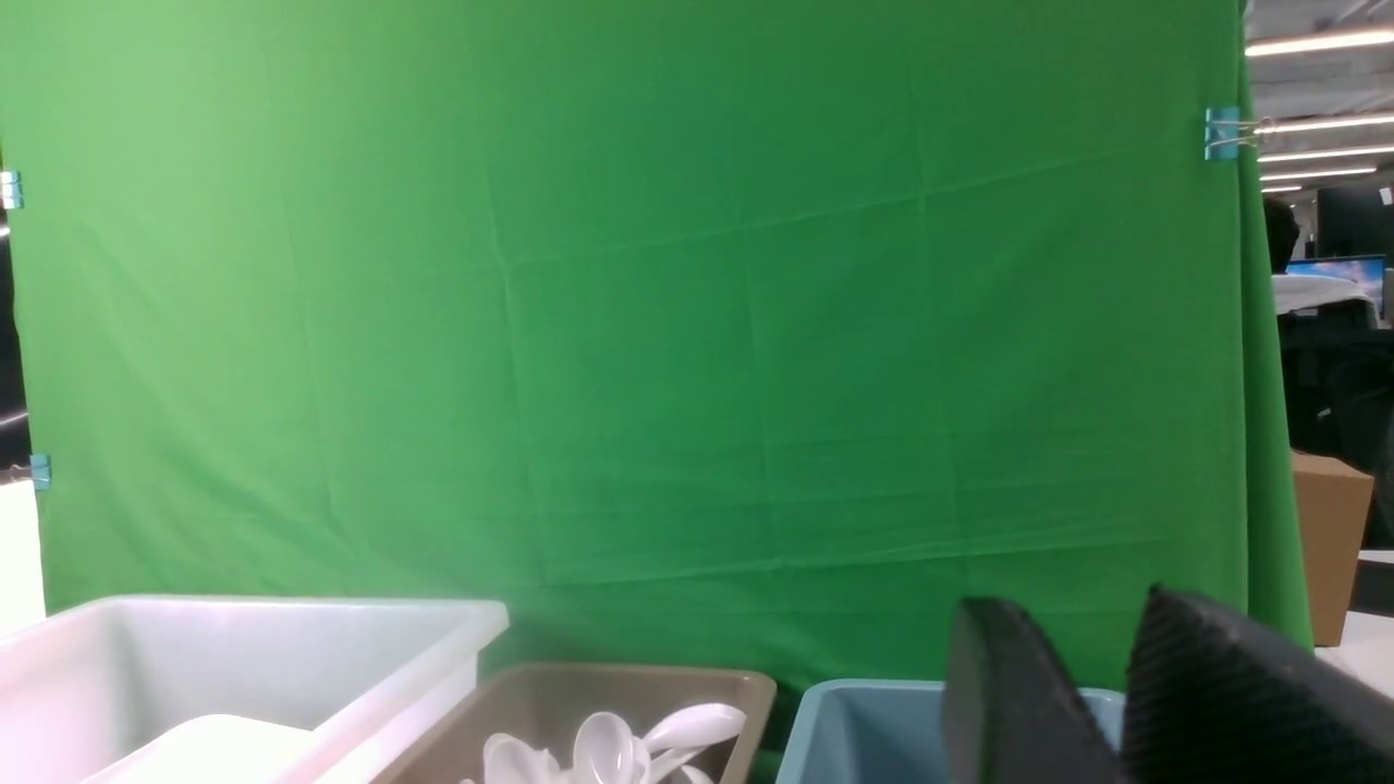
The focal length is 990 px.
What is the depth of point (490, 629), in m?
0.75
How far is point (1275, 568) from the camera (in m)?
0.69
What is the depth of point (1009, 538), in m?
0.69
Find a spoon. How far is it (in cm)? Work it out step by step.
Position in the image: (602, 755)
Edge pixels: (574, 748), (633, 748)
Apparent size = 633 - 574 = 59 px
Actual size ≈ 3.9 cm
Depth = focal length × actual size / apparent size = 990 × 3.9 / 59 = 65.4 cm
